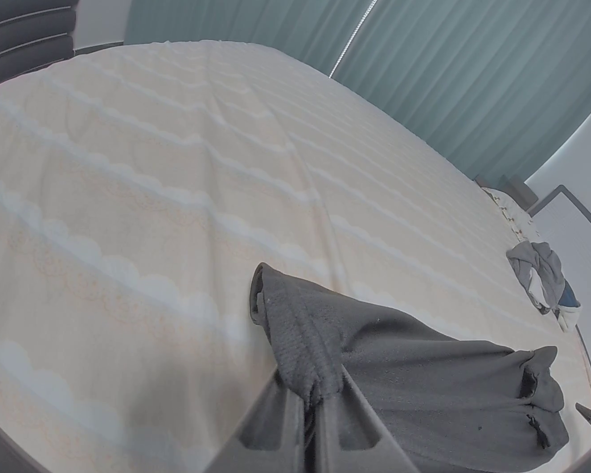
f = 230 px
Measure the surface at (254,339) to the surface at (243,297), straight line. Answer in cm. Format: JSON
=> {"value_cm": 2.8}
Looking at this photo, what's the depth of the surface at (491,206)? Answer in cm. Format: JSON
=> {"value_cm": 97.5}
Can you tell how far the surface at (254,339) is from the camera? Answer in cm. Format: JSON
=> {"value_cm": 13.3}
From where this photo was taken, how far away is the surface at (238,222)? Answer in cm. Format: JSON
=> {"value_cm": 18.3}
